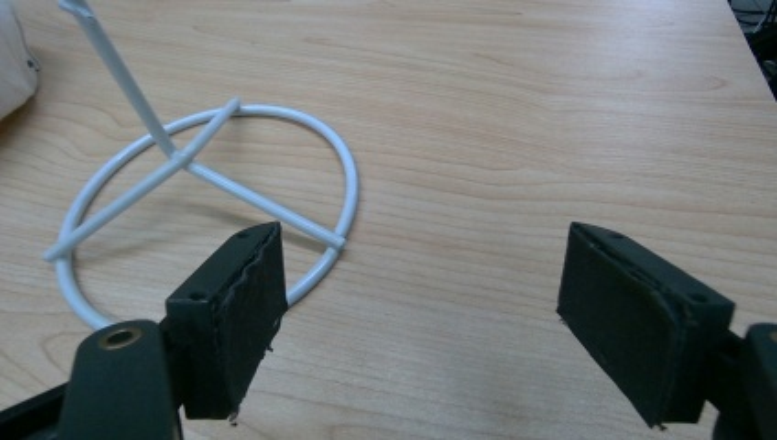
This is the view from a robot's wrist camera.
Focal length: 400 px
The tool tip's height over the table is 1.8 inches.
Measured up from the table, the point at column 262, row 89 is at 0.0 inches.
